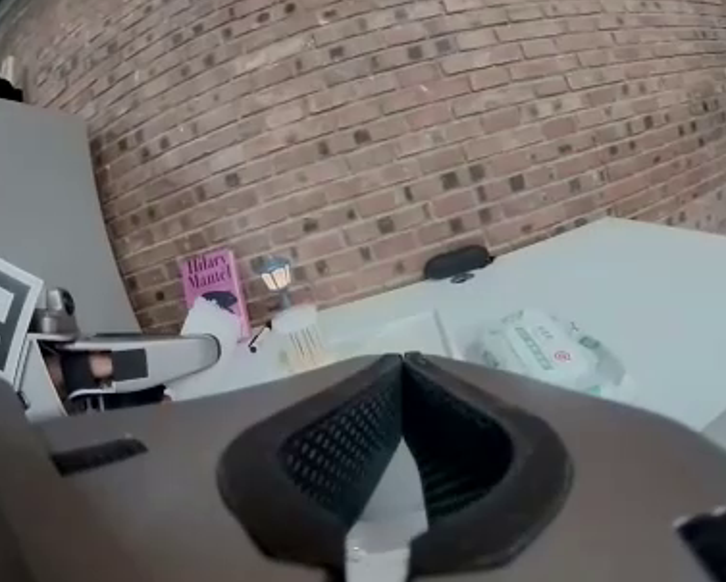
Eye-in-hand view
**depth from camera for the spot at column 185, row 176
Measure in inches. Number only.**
28.3

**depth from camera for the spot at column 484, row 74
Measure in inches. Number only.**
22.4

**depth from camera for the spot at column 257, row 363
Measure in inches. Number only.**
24.6

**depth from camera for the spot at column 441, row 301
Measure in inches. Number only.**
23.8

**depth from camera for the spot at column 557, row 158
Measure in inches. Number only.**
24.7

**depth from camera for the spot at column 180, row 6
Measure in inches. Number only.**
21.5

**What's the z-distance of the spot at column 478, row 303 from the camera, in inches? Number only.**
21.3

